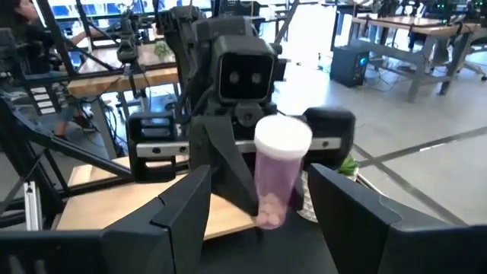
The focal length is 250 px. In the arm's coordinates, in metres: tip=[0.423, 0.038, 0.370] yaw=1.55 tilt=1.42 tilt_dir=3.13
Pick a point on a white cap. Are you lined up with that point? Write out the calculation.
White cap: pixel (283, 136)
Going straight down, the gripper lands at: (266, 178)
Gap right in the image ≈ 0.008 m
Gap up in the image ≈ 0.009 m
Image right, in the arm's axes = (cos(yaw), sin(yaw)) = (cos(1.55), sin(1.55)) = (0.021, 1.000)
Image up, in the arm's axes = (-sin(yaw), cos(yaw)) = (-1.000, 0.021)
Move = gap right × image right + gap up × image up = 0.008 × (0.021, 1.000) + 0.009 × (-1.000, 0.021) = (-0.009, 0.008) m
Goal = tip + move = (0.423, 0.038) + (-0.009, 0.008) = (0.414, 0.046) m
Length of the move = √((-0.009)² + 0.008²) = 0.012 m
Lined up (within 0.02 m)? 0.012 < 0.02, so yes
